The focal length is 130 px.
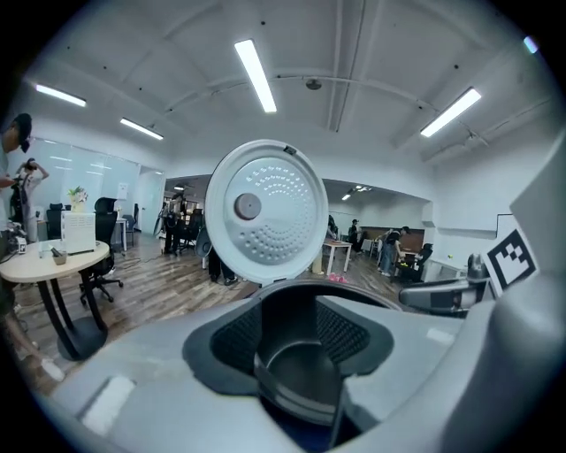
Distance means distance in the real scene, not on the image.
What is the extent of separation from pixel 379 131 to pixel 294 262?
11.908ft

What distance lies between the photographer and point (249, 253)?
21.7 cm

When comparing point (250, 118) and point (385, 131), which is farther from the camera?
point (250, 118)

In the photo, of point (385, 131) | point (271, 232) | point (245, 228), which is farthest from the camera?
point (385, 131)

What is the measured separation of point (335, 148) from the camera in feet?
8.702

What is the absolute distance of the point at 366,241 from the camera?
500.7 centimetres

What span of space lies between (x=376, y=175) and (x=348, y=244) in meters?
1.714

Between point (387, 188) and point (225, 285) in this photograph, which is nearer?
point (225, 285)

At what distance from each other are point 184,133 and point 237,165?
5.455m

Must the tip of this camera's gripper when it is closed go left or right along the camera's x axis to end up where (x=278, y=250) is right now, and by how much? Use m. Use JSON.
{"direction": "left", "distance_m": 0.027}

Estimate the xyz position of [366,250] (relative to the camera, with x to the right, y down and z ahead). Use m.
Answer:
(3.233, 0.805, 5.031)

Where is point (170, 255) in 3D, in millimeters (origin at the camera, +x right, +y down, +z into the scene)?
(-2753, 560, 2505)

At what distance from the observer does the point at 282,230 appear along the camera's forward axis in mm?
258

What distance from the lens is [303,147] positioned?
2.769m

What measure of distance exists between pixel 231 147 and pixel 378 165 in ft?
11.932

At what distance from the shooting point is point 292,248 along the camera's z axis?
27.6 cm

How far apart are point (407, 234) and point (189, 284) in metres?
5.461

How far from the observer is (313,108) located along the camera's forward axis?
85.60 inches

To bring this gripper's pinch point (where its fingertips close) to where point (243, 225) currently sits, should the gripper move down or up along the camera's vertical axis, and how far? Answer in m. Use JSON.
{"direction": "up", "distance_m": 0.063}

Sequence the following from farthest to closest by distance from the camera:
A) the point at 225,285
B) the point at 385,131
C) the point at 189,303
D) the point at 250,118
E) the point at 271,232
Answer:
the point at 250,118 > the point at 385,131 > the point at 225,285 > the point at 189,303 > the point at 271,232

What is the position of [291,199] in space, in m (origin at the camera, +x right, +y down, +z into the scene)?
(0.007, -0.064, 0.265)

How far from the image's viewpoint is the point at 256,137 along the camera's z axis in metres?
2.897

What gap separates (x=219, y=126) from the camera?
296.7cm

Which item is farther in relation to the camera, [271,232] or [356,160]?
[356,160]

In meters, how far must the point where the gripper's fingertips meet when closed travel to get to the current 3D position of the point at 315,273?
2.927

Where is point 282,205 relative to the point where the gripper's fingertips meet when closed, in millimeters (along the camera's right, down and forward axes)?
(-19, -103, 143)

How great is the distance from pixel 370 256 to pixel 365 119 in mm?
4710
